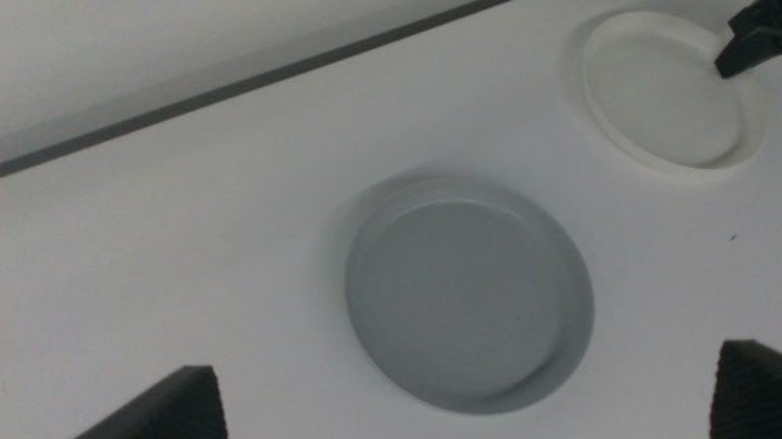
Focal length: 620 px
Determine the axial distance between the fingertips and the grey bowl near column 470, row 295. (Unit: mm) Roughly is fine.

Roughly 315 mm

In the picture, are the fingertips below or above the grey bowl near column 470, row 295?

Below

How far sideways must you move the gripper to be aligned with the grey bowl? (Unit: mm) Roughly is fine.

18 mm to the right

